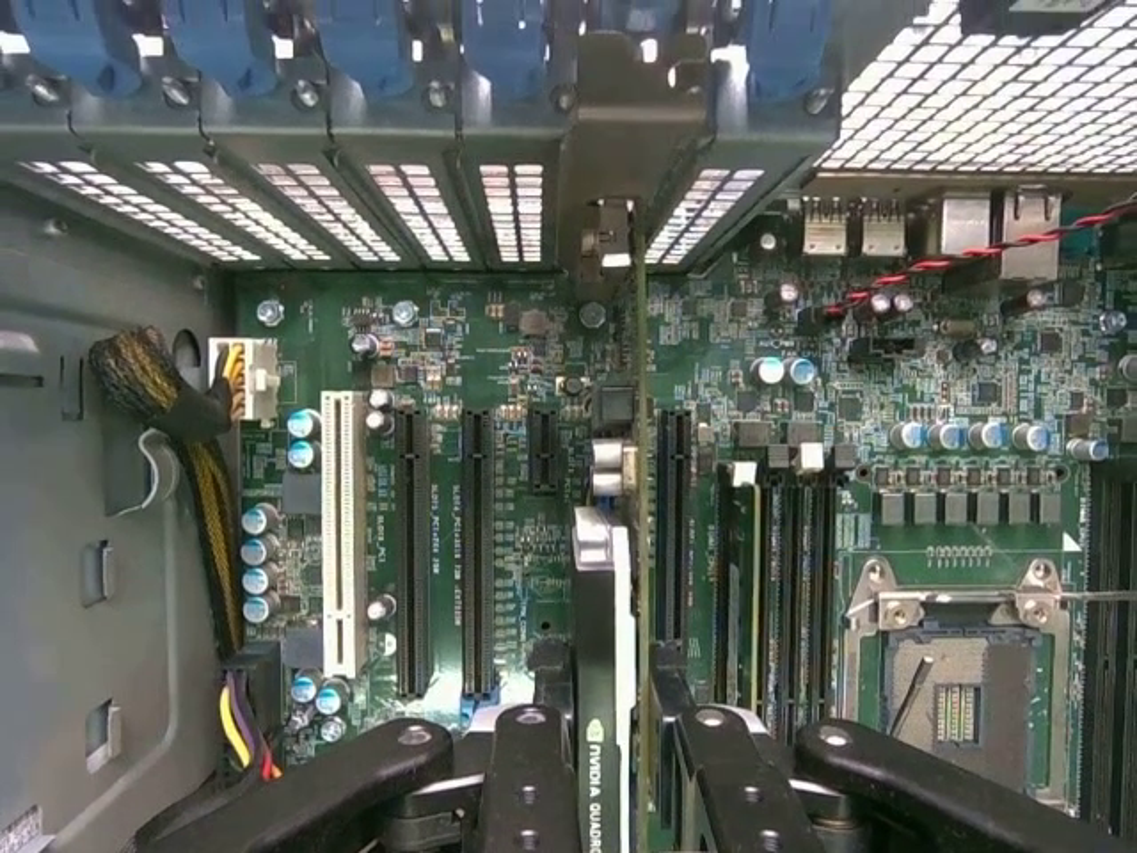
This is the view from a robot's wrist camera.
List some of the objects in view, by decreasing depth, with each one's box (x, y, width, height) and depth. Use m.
silver cylindrical capacitor: [1066, 439, 43, 23]; 0.227 m
silver cylindrical capacitor: [1011, 423, 39, 30]; 0.224 m
silver cylindrical capacitor: [968, 421, 38, 30]; 0.223 m
silver cylindrical capacitor: [927, 423, 39, 28]; 0.223 m
silver cylindrical capacitor: [888, 421, 38, 30]; 0.222 m
black pcie slot: [394, 411, 39, 286]; 0.221 m
black pcie slot: [654, 411, 37, 231]; 0.219 m
black pcie slot: [460, 411, 36, 286]; 0.218 m
silver cylindrical capacitor: [314, 677, 36, 39]; 0.218 m
silver cylindrical capacitor: [242, 590, 39, 34]; 0.216 m
silver cylindrical capacitor: [242, 503, 39, 34]; 0.216 m
silver cylindrical capacitor: [240, 533, 39, 34]; 0.216 m
silver cylindrical capacitor: [286, 409, 36, 30]; 0.214 m
white pci slot: [320, 391, 48, 288]; 0.210 m
black yellow cable bundle: [89, 327, 156, 332]; 0.152 m
blue plastic clip: [741, 0, 90, 101]; 0.100 m
blue plastic clip: [462, 0, 85, 101]; 0.099 m
blue plastic clip: [314, 0, 100, 98]; 0.098 m
blue plastic clip: [162, 0, 115, 100]; 0.098 m
blue plastic clip: [12, 0, 130, 98]; 0.098 m

